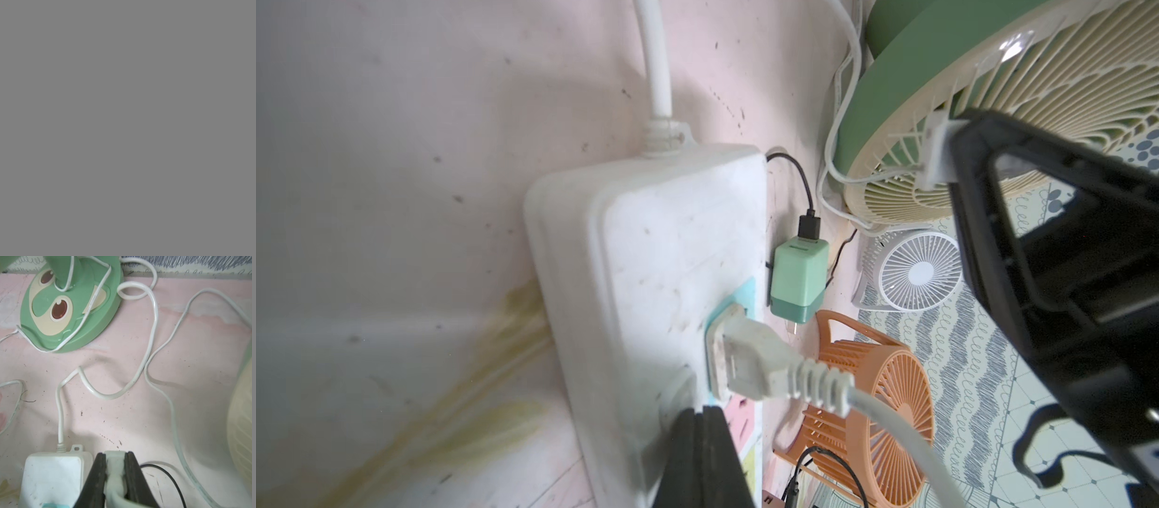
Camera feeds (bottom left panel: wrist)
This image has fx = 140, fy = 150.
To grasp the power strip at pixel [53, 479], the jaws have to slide left.
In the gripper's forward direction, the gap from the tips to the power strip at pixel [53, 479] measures 3.0cm.
